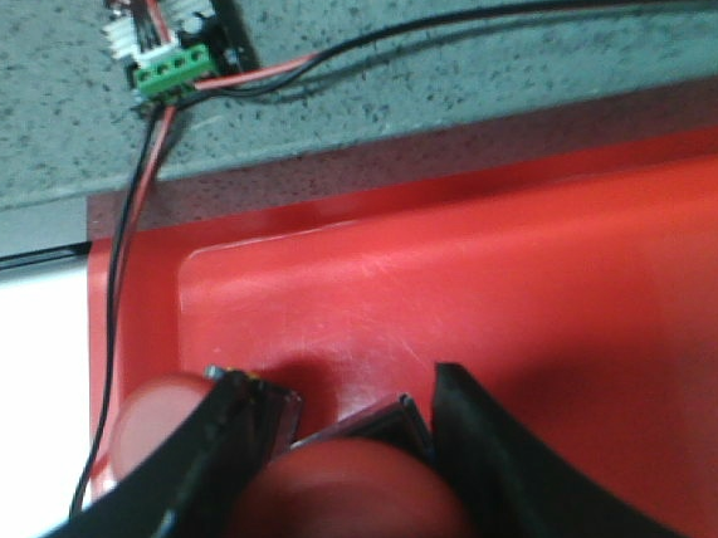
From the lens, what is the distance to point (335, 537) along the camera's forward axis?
0.083 meters

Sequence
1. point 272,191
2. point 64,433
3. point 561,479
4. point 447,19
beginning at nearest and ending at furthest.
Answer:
point 561,479, point 447,19, point 272,191, point 64,433

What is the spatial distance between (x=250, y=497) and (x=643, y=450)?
178 millimetres

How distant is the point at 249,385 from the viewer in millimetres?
108

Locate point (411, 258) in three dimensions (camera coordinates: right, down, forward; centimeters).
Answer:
(2.1, -0.4, 24.7)

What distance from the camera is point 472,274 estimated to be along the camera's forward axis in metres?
0.242

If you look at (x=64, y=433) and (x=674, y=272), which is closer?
(x=674, y=272)

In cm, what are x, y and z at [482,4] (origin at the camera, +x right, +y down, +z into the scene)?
(3.3, -7.0, 16.4)

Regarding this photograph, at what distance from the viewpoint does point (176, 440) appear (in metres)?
0.089

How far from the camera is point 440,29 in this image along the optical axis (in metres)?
0.165

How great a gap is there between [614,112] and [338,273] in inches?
4.73

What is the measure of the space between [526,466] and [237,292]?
0.615ft

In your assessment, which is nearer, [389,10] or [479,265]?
[389,10]

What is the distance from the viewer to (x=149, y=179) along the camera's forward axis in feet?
0.548

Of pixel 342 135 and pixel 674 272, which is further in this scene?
pixel 674 272

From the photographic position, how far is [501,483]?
7.8 cm

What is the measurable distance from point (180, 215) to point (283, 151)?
51mm

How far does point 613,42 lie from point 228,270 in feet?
0.539

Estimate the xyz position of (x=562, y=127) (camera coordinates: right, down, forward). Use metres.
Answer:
(0.056, -0.039, 0.172)

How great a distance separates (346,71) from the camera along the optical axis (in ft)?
0.545

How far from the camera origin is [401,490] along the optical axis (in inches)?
3.31

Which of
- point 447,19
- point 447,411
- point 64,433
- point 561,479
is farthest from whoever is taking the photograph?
point 64,433

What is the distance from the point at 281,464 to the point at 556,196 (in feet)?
0.605
